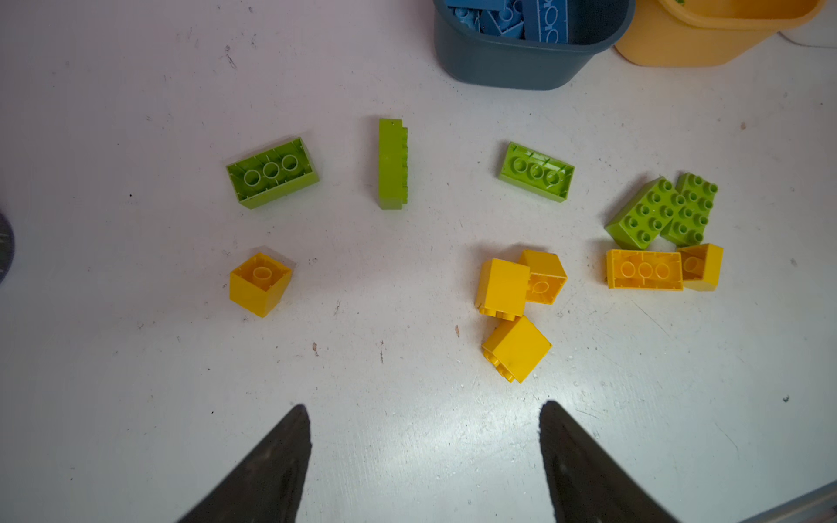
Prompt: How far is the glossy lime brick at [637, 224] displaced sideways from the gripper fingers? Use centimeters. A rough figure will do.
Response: 19 centimeters right

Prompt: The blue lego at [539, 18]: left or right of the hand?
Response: right

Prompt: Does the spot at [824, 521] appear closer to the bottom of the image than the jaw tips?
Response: yes

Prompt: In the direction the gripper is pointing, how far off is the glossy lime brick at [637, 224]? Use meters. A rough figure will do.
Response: approx. 0.18 meters

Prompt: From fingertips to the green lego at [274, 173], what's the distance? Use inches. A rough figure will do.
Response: approx. 9 inches

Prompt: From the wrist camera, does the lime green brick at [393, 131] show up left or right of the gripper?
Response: left

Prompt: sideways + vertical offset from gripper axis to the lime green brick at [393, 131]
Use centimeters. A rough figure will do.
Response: 2 centimeters left and 7 centimeters up

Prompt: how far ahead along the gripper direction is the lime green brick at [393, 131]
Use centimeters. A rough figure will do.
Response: approx. 20 centimeters

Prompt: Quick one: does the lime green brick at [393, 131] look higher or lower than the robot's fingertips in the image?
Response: higher

